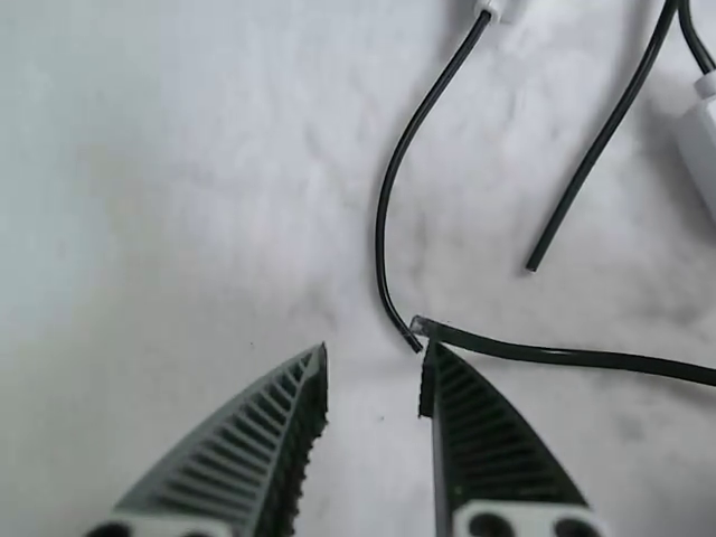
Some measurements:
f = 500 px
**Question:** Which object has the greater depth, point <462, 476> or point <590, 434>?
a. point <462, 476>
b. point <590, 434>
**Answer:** b

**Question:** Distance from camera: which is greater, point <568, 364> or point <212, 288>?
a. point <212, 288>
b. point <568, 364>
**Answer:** a

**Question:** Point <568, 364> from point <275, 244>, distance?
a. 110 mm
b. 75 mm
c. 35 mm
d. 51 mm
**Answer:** a

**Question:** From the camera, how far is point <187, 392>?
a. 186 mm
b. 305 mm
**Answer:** a

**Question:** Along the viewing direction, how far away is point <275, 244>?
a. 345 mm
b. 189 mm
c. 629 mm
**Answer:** b

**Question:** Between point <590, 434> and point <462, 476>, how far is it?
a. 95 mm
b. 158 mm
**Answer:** a

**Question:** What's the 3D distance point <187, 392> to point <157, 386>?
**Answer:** 12 mm

